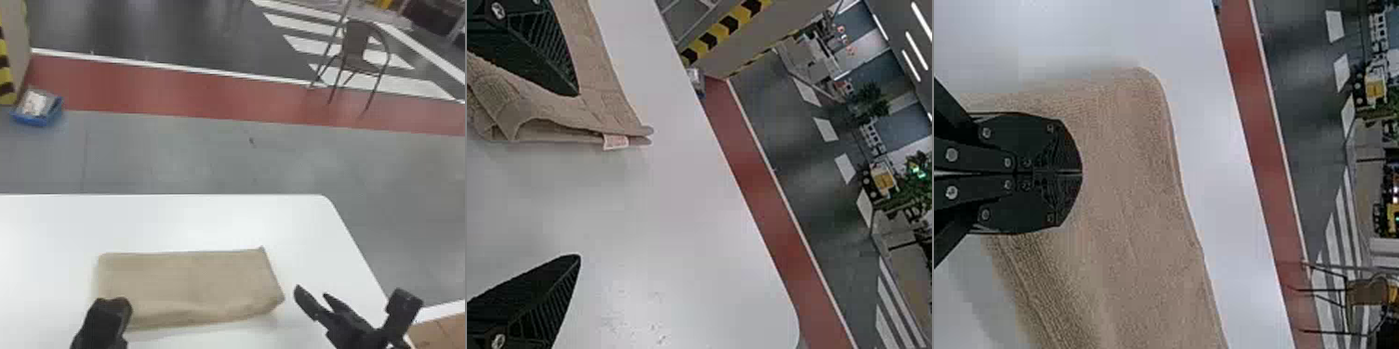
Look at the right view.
- What's the distance from my viewpoint to the spot at (1298, 324)?
Options: 3.0 m | 1.4 m
- 3.0 m
- distance camera the spot at (1158, 232)
Options: 0.2 m | 0.4 m | 0.7 m | 0.3 m
- 0.3 m
- Which object has the greater depth, the towel at (1119, 180) or the spot at (1385, 253)?
Options: the towel at (1119, 180) | the spot at (1385, 253)
- the spot at (1385, 253)
